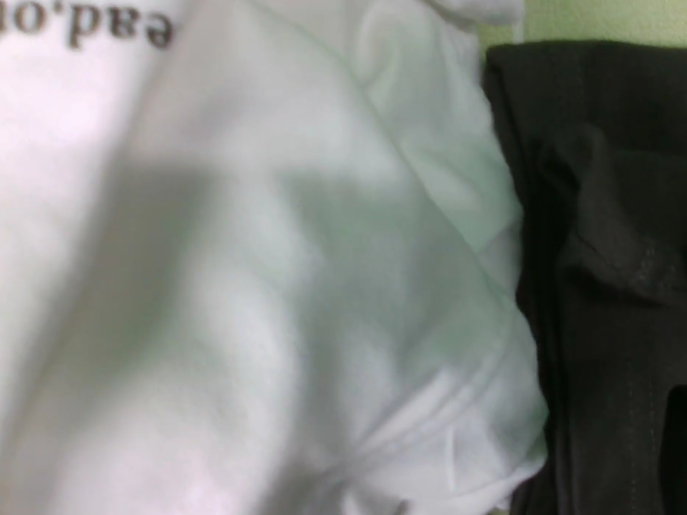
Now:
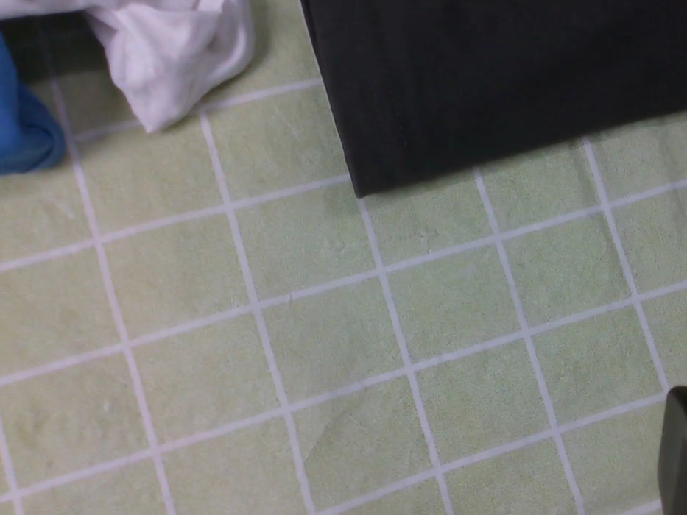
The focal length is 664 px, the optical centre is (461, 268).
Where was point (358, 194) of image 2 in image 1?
out of view
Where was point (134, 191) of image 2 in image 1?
out of view
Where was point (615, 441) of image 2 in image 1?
out of view
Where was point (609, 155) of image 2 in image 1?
out of view
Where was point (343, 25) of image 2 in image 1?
out of view
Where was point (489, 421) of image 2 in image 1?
out of view
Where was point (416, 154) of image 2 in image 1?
out of view
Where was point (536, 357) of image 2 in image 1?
out of view
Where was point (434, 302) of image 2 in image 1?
out of view
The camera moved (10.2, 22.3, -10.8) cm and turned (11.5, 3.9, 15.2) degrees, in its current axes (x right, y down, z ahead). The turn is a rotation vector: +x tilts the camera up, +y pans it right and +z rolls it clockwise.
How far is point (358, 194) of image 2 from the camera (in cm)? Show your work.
Same point in image 1: out of view, so can't triangulate
Depth: about 26.3 cm
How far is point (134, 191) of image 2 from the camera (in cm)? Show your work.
Same point in image 1: out of view, so can't triangulate
Depth: about 25.2 cm
